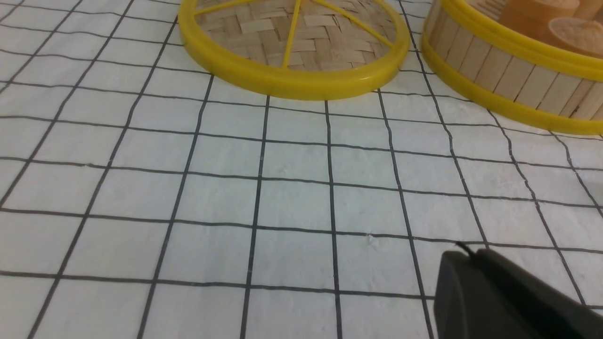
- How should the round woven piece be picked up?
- Grip it gently by its rim so the woven part doesn't get bent.
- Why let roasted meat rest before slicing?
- Resting helps the meat keep more of its juices when it is cut.
- Check if the spot at (3, 307) is closer to camera than the lid near (291, 80).
- Yes.
- Could you figure out which of the spot at (487, 168) and the spot at (321, 261) is farther away?
- The spot at (487, 168).
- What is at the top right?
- A round basket with a yellow rim, holding brown items
- What's the distance to the spot at (69, 118) from the camera position? In cm, please.
- 29.5 centimetres.
- What's the distance from my viewpoint to the spot at (360, 196)? In cm, please.
- 27.9 centimetres.
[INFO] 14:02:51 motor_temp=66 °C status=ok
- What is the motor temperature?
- 66 °C
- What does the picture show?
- A round woven piece with a yellow rim and a basket holding brown items sit on a white surface with dark grid lines, with part of a dark gripper in view.
